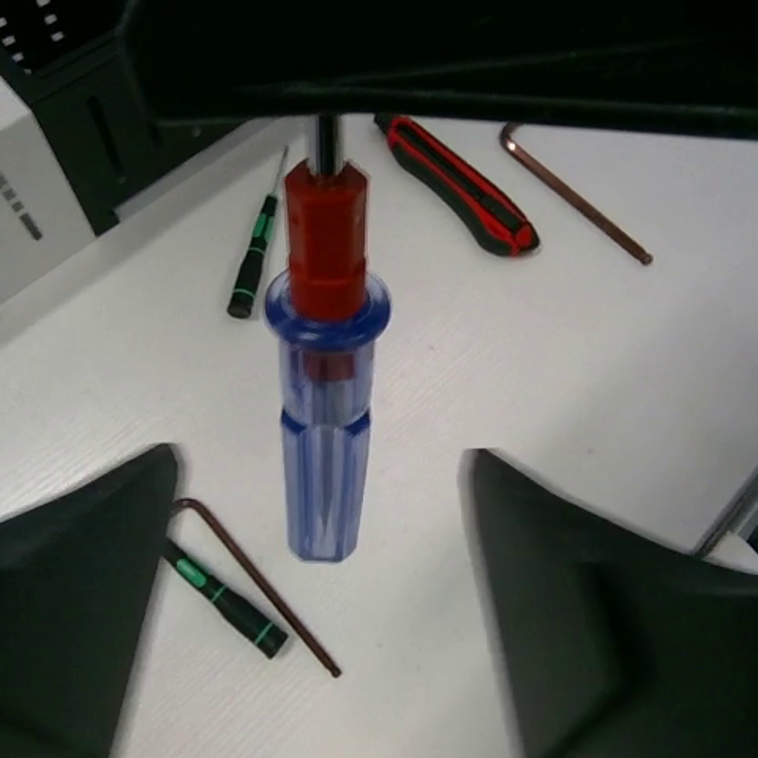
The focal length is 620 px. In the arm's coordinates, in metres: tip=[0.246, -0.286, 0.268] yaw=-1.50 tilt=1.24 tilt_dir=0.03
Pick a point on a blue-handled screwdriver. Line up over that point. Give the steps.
Blue-handled screwdriver: at (322, 427)
Where the gripper would land: (324, 459)
Offset right in the image ≈ -0.003 m
Offset up in the image ≈ 0.001 m
Image right, in the arm's axes = (cos(yaw), sin(yaw)) = (cos(-1.50), sin(-1.50)) = (0.071, -0.997)
Image up, in the arm's axes = (-sin(yaw), cos(yaw)) = (0.997, 0.071)
Move = offset right · image right + offset up · image up = -0.003 · (0.071, -0.997) + 0.001 · (0.997, 0.071) = (0.001, 0.003) m
Goal = tip + move = (0.246, -0.286) + (0.001, 0.003) = (0.247, -0.283) m
Length of the move = √(0.001² + 0.003²) = 0.003 m
Lined up already (within 0.02 m)? 0.003 < 0.02, so yes
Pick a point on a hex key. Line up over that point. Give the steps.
Hex key: at (574, 196)
Where the gripper would land: (324, 459)
Offset right in the image ≈ 0.212 m
Offset up in the image ≈ 0.272 m
Image right, in the arm's axes = (cos(yaw), sin(yaw)) = (cos(-1.50), sin(-1.50)) = (0.071, -0.997)
Image up, in the arm's axes = (-sin(yaw), cos(yaw)) = (0.997, 0.071)
Move = offset right · image right + offset up · image up = 0.212 · (0.071, -0.997) + 0.272 · (0.997, 0.071) = (0.286, -0.192) m
Goal = tip + move = (0.246, -0.286) + (0.286, -0.192) = (0.532, -0.478) m
Length of the move = √(0.286² + (-0.192)²) = 0.344 m
Lined up already (within 0.02 m)? 0.344 ≥ 0.02, so no
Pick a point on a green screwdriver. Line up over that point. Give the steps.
Green screwdriver: at (225, 597)
Where the gripper would land: (324, 459)
Offset right in the image ≈ -0.035 m
Offset up in the image ≈ -0.027 m
Image right, in the arm's axes = (cos(yaw), sin(yaw)) = (cos(-1.50), sin(-1.50)) = (0.071, -0.997)
Image up, in the arm's axes = (-sin(yaw), cos(yaw)) = (0.997, 0.071)
Move = offset right · image right + offset up · image up = -0.035 · (0.071, -0.997) + (-0.027) · (0.997, 0.071) = (-0.029, 0.033) m
Goal = tip + move = (0.246, -0.286) + (-0.029, 0.033) = (0.217, -0.253) m
Length of the move = √((-0.029)² + 0.033²) = 0.044 m
Lined up already (within 0.02 m)? 0.044 ≥ 0.02, so no
